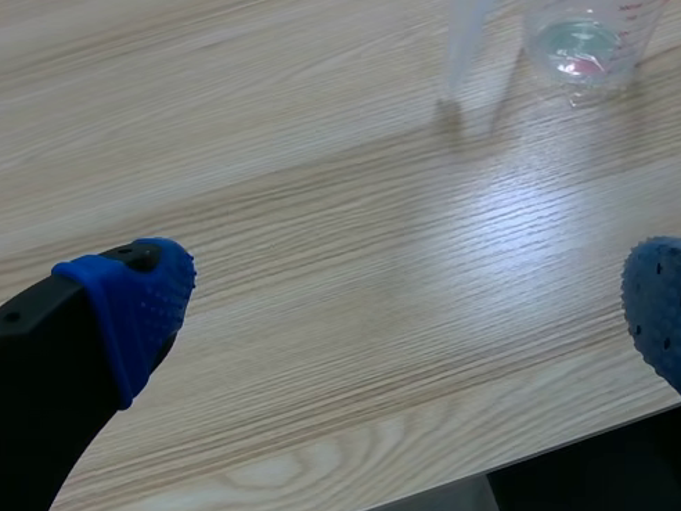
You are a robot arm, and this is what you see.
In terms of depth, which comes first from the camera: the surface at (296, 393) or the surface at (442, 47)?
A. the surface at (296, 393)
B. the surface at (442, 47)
A
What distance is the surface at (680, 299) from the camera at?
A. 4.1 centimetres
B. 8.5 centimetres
B
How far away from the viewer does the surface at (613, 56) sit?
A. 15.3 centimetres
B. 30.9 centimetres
B
